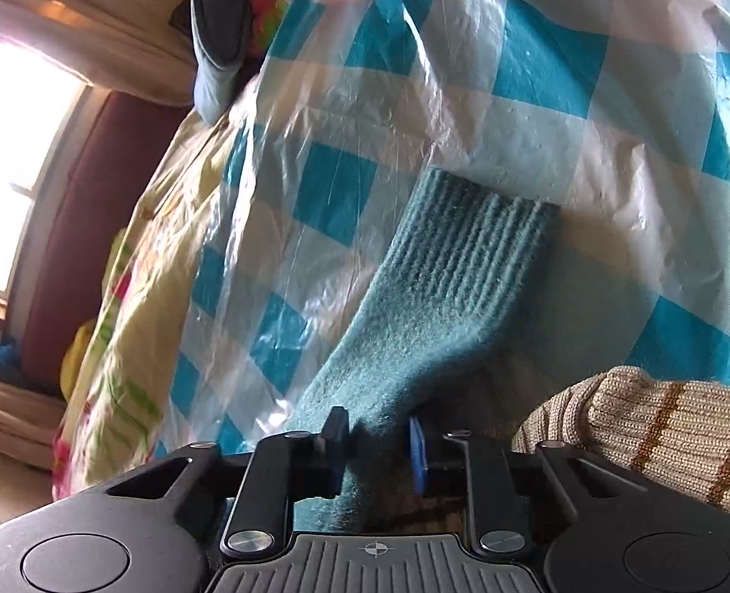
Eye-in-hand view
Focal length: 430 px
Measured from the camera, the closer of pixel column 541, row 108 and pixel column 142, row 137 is pixel column 541, row 108.
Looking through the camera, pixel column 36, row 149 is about 1.62 meters away.
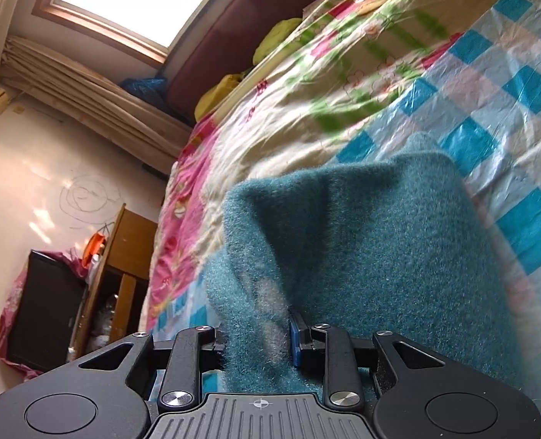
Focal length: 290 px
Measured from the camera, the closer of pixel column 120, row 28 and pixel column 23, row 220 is pixel column 23, row 220.
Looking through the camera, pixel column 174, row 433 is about 0.04 meters away.
